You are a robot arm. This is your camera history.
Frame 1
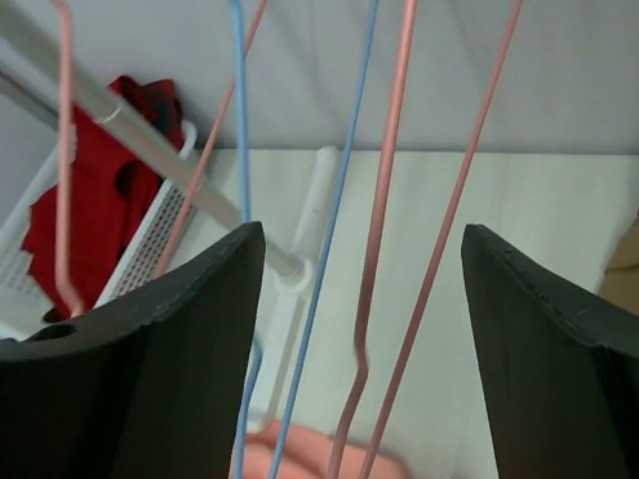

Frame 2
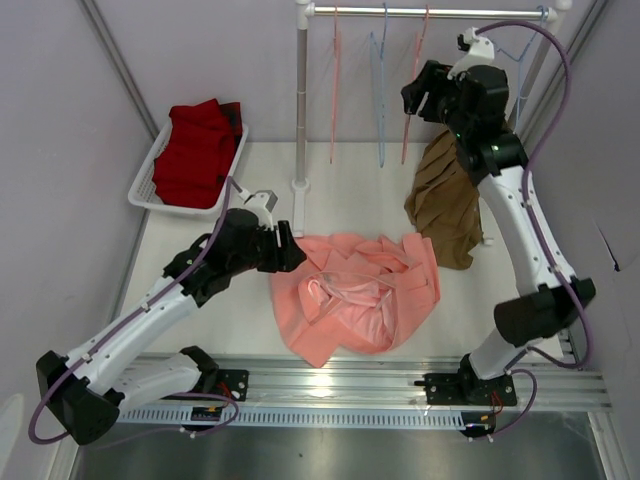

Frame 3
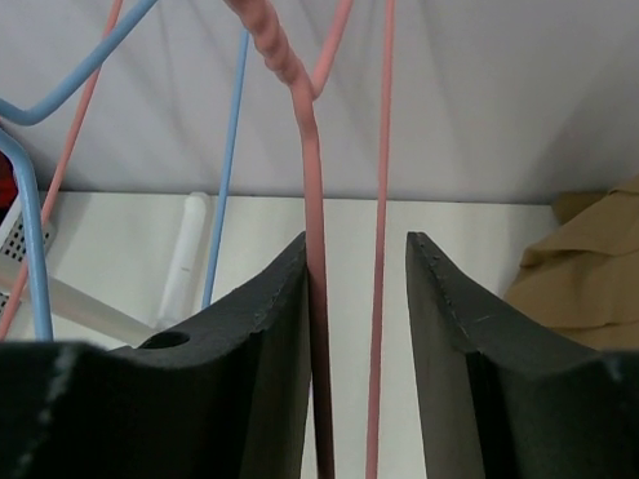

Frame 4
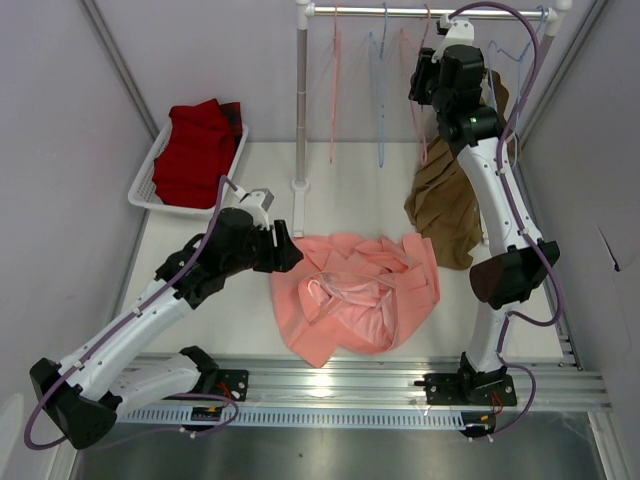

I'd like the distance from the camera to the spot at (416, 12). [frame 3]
The depth is 0.312m.
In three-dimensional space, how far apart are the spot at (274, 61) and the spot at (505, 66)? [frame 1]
They're about 0.223m apart.
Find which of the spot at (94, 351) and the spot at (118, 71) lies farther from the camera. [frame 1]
the spot at (118, 71)
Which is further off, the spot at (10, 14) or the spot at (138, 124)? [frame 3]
The spot at (138, 124) sits farther back.
